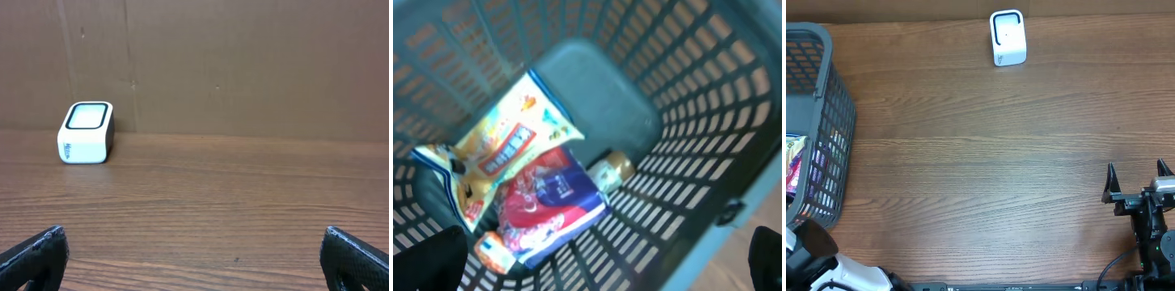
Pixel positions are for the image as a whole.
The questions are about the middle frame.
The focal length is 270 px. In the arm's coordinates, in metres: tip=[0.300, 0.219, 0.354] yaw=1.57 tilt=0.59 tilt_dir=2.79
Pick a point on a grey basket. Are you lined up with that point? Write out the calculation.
Grey basket: pixel (736, 120)
Where the gripper would land: (558, 191)
Offset right in the picture ≈ 0.184 m
Offset up in the picture ≈ 0.081 m
Picture right, in the arm's axes = (cos(yaw), sin(yaw)) = (cos(1.57), sin(1.57)) = (0.001, 1.000)
Picture up, in the arm's axes = (-sin(yaw), cos(yaw)) = (-1.000, 0.001)
Move = offset right · picture right + offset up · picture up = 0.184 · (0.001, 1.000) + 0.081 · (-1.000, 0.001) = (-0.081, 0.184) m
New position = tip + move = (0.300, 0.219) + (-0.081, 0.184) = (0.219, 0.403) m
Length of the move = √((-0.081)² + 0.184²) = 0.201 m
Lined up (within 0.02 m)? 0.201 ≥ 0.02, so no
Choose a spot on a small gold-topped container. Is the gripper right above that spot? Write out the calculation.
Small gold-topped container: pixel (611, 169)
Where the gripper would land: (558, 191)
Offset right in the picture ≈ 0.081 m
Offset up in the picture ≈ 0.028 m
Picture right, in the arm's axes = (cos(yaw), sin(yaw)) = (cos(1.57), sin(1.57)) = (0.001, 1.000)
Picture up, in the arm's axes = (-sin(yaw), cos(yaw)) = (-1.000, 0.001)
Move = offset right · picture right + offset up · picture up = 0.081 · (0.001, 1.000) + 0.028 · (-1.000, 0.001) = (-0.028, 0.081) m
New position = tip + move = (0.300, 0.219) + (-0.028, 0.081) = (0.272, 0.300) m
Length of the move = √((-0.028)² + 0.081²) = 0.086 m
Lined up (within 0.02 m)? 0.086 ≥ 0.02, so no
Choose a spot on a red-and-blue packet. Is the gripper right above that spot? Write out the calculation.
Red-and-blue packet: pixel (549, 206)
Where the gripper would land: (558, 191)
Offset right in the picture ≈ -0.010 m
Offset up in the picture ≈ -0.016 m
Picture right, in the arm's axes = (cos(yaw), sin(yaw)) = (cos(1.57), sin(1.57)) = (0.001, 1.000)
Picture up, in the arm's axes = (-sin(yaw), cos(yaw)) = (-1.000, 0.001)
Move = offset right · picture right + offset up · picture up = -0.010 · (0.001, 1.000) + (-0.016) · (-1.000, 0.001) = (0.016, -0.010) m
New position = tip + move = (0.300, 0.219) + (0.016, -0.010) = (0.316, 0.209) m
Length of the move = √(0.016² + (-0.010)²) = 0.019 m
Lined up (within 0.02 m)? 0.019 < 0.02, so yes
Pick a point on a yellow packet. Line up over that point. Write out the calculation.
Yellow packet: pixel (501, 140)
Where the gripper would land: (558, 191)
Offset right in the picture ≈ -0.075 m
Offset up in the picture ≈ 0.065 m
Picture right, in the arm's axes = (cos(yaw), sin(yaw)) = (cos(1.57), sin(1.57)) = (0.001, 1.000)
Picture up, in the arm's axes = (-sin(yaw), cos(yaw)) = (-1.000, 0.001)
Move = offset right · picture right + offset up · picture up = -0.075 · (0.001, 1.000) + 0.065 · (-1.000, 0.001) = (-0.065, -0.075) m
New position = tip + move = (0.300, 0.219) + (-0.065, -0.075) = (0.235, 0.144) m
Length of the move = √((-0.065)² + (-0.075)²) = 0.099 m
Lined up before the move (within 0.02 m)? 0.099 ≥ 0.02, so no
